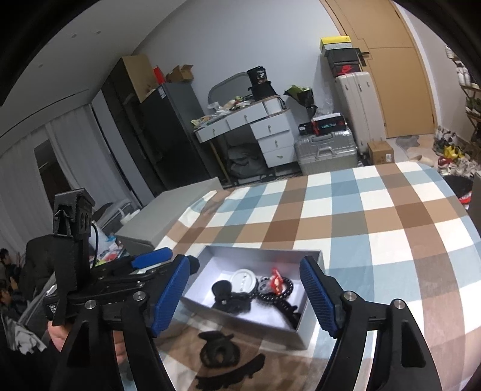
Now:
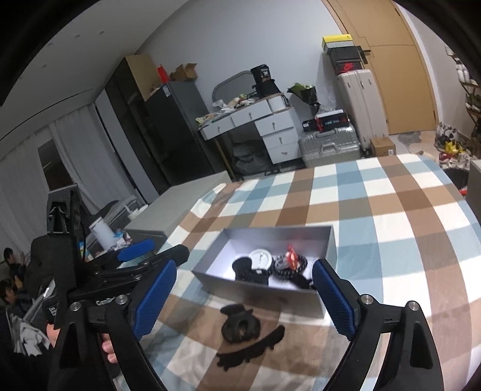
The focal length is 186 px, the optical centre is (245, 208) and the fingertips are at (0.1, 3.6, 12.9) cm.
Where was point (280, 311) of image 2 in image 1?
[262, 339]
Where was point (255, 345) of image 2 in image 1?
[234, 372]
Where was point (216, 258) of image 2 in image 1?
[198, 277]
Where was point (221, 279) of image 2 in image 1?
[198, 304]
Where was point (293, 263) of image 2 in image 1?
[277, 289]
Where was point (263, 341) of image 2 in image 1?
[242, 369]
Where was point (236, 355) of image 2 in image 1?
[215, 380]
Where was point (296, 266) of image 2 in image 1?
[280, 291]
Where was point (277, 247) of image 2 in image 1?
[262, 268]
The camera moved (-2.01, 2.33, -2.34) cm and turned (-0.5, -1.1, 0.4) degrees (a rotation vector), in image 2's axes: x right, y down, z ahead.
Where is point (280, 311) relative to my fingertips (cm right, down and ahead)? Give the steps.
Match in image 1: (262, 339)
Lens distortion: too large to triangulate
Depth: about 20.4 cm
Right of the camera: about 4.5 cm
Down from the camera: about 12.9 cm
Offset = (right, down, depth) - fingertips = (4.5, 12.9, 20.4) - (0.1, 3.6, 12.9) = (4.4, 9.3, 7.5) cm
Between the fingers? no
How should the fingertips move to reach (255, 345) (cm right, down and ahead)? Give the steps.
Match in image 1: (234, 372)
Lens distortion: too large to triangulate
Depth: about 16.9 cm
Right of the camera: about 1.2 cm
Down from the camera: about 15.6 cm
Offset = (right, down, depth) - fingertips = (1.2, 15.6, 16.9) - (0.1, 3.6, 12.9) = (1.1, 12.0, 4.0) cm
Between the fingers? no
